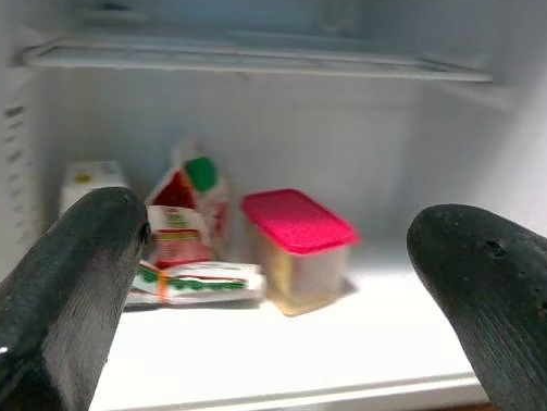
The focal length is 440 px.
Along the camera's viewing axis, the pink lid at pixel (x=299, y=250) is 32.4 cm out.
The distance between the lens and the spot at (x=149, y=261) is 33.5 cm.
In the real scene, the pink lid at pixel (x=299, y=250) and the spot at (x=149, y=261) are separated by 11.4 cm, point to point.
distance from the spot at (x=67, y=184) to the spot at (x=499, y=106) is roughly 32.5 cm
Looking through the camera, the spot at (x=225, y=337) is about 32.5 cm away.
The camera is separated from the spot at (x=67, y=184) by 30.6 cm.
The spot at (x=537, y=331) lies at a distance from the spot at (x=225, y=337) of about 27.9 cm.
